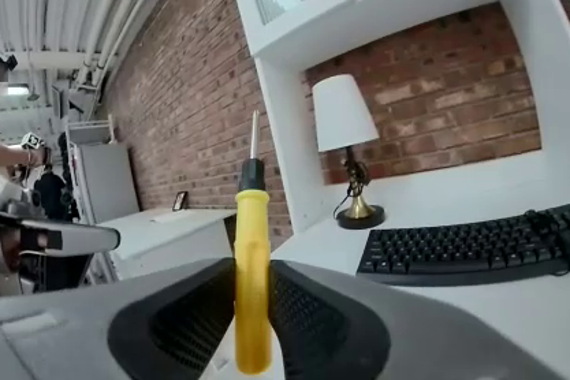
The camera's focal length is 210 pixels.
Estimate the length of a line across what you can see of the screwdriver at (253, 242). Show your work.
Real size ≈ 2.0 cm
Edges: (234, 242), (269, 242)
Apparent size = 269 − 234 = 35 px
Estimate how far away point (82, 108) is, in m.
2.76
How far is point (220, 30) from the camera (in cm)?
102.0
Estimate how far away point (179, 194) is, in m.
1.47
